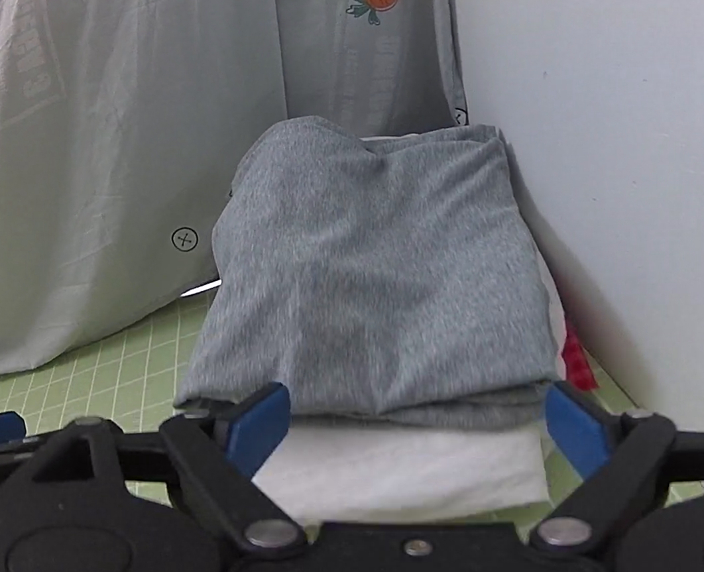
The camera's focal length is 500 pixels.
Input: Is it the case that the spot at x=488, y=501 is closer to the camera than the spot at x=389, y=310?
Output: yes
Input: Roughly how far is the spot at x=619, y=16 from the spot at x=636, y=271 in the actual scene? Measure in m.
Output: ~0.151 m
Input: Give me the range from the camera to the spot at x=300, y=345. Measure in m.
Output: ~0.255 m
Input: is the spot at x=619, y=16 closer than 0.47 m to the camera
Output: yes
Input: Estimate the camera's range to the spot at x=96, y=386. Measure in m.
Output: ~0.491 m
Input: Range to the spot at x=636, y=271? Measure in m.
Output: ~0.265 m
